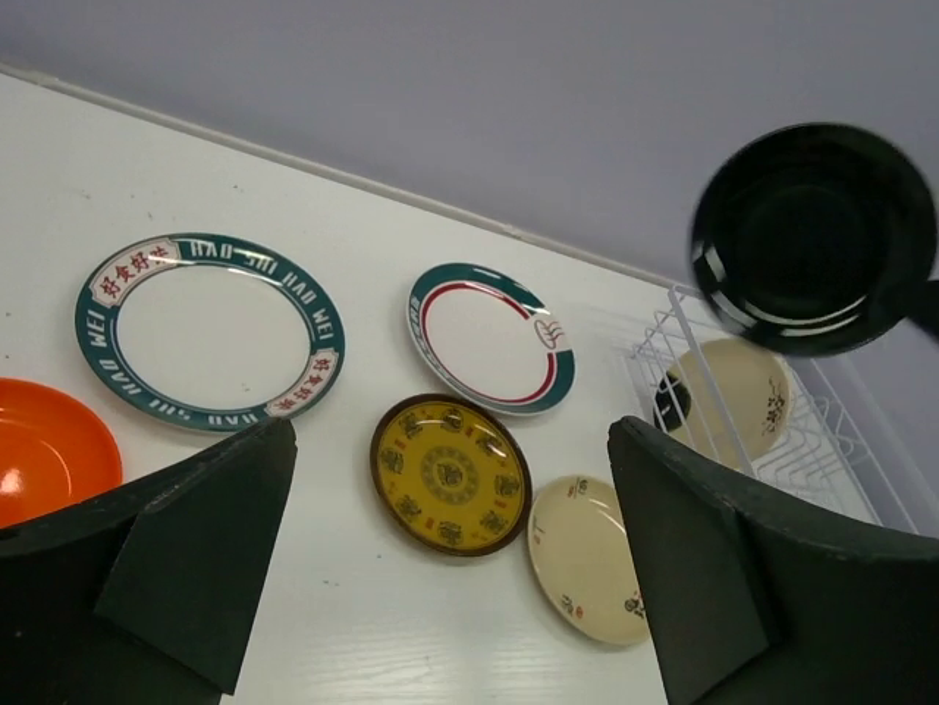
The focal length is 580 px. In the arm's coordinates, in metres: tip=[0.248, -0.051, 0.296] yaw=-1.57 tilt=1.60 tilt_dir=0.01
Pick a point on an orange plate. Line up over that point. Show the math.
Orange plate: pixel (60, 456)
Going straight down, the gripper lands at: (254, 670)
Gap right in the image ≈ -0.148 m
Gap up in the image ≈ 0.108 m
Image right, in the arm's axes = (cos(yaw), sin(yaw)) = (cos(-1.57), sin(-1.57)) = (0.001, -1.000)
Image up, in the arm's axes = (-sin(yaw), cos(yaw)) = (1.000, 0.001)
Move = gap right × image right + gap up × image up = -0.148 × (0.001, -1.000) + 0.108 × (1.000, 0.001) = (0.108, 0.148) m
Target = tip + move = (0.248, -0.051) + (0.108, 0.148) = (0.356, 0.097) m
Length of the move = √(0.108² + 0.148²) = 0.183 m
Lined up already (within 0.02 m)? 0.183 ≥ 0.02, so no
